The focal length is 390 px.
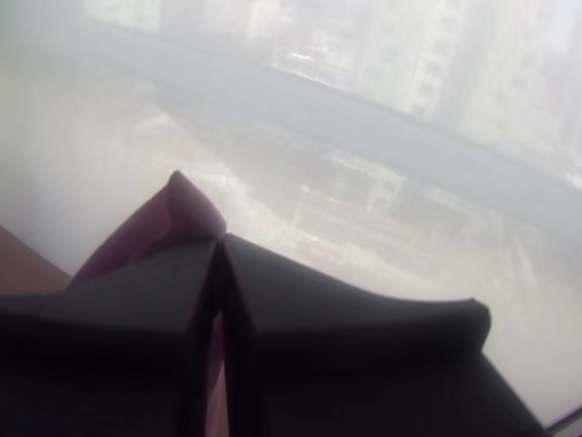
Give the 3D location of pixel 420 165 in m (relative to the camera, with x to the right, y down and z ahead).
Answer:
(0.152, -0.056, 0.434)

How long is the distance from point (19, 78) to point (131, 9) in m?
0.300

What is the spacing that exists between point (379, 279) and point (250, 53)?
0.349 m

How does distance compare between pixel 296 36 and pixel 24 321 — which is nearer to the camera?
pixel 24 321

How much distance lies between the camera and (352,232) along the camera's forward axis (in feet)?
1.684

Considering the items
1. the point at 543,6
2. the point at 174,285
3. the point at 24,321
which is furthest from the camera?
the point at 543,6

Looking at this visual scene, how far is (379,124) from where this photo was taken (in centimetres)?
42.3

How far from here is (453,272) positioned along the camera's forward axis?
49.8cm

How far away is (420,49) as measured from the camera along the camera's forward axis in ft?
1.185

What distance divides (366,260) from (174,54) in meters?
0.376

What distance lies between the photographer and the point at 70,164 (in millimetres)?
603

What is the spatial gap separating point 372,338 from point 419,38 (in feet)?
1.272

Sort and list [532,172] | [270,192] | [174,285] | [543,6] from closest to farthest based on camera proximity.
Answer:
1. [174,285]
2. [543,6]
3. [532,172]
4. [270,192]

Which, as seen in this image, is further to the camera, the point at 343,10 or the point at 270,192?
the point at 270,192

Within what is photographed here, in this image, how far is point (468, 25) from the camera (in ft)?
1.084

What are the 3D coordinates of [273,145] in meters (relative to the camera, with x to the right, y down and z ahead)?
(-0.021, -0.091, 0.478)

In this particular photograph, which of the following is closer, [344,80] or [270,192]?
[344,80]

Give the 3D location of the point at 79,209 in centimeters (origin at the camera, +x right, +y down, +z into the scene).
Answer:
(-39.6, -0.5, 65.8)

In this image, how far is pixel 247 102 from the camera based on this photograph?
45.6cm

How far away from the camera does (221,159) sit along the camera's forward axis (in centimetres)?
51.3

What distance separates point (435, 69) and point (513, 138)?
0.121 meters

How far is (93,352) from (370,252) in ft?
1.646

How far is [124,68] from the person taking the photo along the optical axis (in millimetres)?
476
